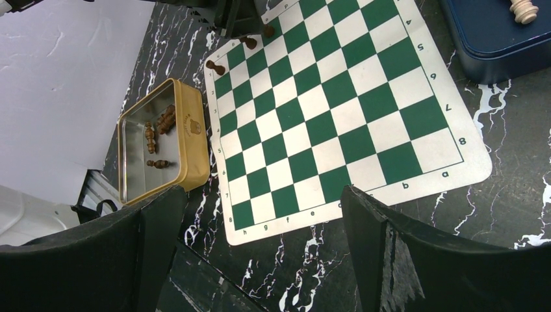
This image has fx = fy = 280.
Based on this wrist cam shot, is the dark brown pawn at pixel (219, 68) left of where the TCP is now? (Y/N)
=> Y
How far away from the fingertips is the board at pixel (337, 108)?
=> 0.229m in a straight line.
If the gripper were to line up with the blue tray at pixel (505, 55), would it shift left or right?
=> Right, that's it.
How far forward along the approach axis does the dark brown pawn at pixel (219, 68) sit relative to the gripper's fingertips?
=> 0.339m or so.
